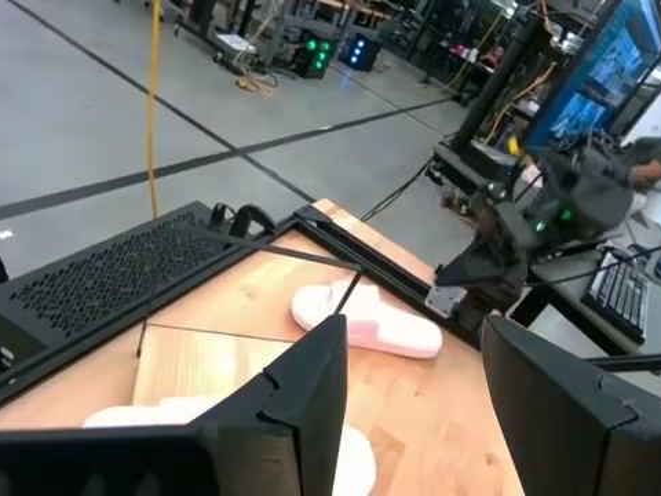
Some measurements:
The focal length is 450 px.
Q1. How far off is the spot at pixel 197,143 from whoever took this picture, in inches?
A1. 114.9 inches or so.

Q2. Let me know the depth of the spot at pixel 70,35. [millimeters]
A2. It's 3297 millimeters away.

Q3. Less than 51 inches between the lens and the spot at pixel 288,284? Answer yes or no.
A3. yes

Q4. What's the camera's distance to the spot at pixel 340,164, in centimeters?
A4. About 356.5 centimeters.

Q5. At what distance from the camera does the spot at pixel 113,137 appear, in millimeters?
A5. Depth: 2529 millimeters.

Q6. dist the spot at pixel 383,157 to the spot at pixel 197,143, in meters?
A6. It's about 1.820 meters.

